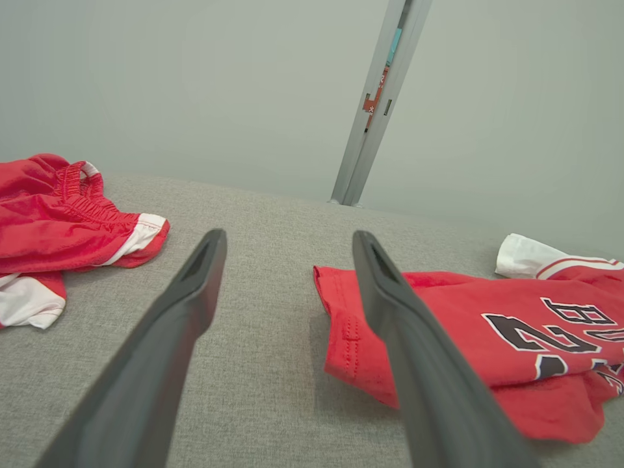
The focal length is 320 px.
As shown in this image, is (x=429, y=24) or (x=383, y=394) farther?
(x=429, y=24)

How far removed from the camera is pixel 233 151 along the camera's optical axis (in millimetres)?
717

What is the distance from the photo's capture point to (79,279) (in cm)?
23.8

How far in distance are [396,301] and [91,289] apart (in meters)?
0.249

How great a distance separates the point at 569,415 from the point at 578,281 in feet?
0.540

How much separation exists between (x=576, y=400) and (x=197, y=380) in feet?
0.810

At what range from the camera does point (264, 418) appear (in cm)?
19.5

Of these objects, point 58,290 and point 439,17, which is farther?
point 439,17

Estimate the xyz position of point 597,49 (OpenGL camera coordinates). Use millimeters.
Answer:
(611, 396, -695)

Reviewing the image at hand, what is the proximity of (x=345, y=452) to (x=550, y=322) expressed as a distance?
207 millimetres

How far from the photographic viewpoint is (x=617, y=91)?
0.750 meters

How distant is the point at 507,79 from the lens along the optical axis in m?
0.709

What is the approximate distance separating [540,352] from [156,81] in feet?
2.407

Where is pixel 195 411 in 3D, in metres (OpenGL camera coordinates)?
(-0.070, -0.107, -0.187)

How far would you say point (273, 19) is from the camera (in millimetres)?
591

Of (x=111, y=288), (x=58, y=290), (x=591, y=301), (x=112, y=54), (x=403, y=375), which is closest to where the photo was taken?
(x=403, y=375)

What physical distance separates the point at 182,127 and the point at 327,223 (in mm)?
459

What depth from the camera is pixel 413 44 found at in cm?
64.9

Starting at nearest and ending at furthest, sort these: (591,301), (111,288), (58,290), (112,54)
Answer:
(58,290) → (111,288) → (591,301) → (112,54)

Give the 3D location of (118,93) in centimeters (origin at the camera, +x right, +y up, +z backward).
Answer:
(-40.9, 30.0, -62.0)

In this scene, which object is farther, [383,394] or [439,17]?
[439,17]

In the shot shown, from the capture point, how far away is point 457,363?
0.067 m

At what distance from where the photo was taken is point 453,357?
68mm
